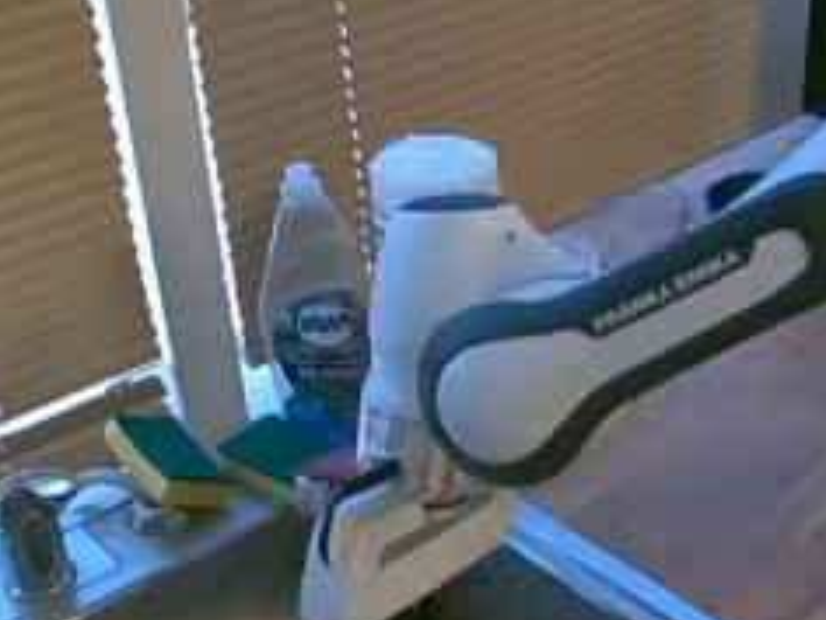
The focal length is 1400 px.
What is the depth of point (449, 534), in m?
0.91
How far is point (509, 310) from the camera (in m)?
0.73
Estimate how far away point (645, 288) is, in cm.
70.7
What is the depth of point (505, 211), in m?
0.83
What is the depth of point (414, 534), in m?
0.87
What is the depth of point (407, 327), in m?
0.83
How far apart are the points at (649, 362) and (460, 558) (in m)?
0.28
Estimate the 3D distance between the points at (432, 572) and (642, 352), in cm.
26.5
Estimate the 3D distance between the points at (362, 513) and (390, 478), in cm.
3.7
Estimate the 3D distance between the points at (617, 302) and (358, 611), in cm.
26.0
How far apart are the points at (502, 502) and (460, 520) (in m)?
0.06
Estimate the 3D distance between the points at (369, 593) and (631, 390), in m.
0.23
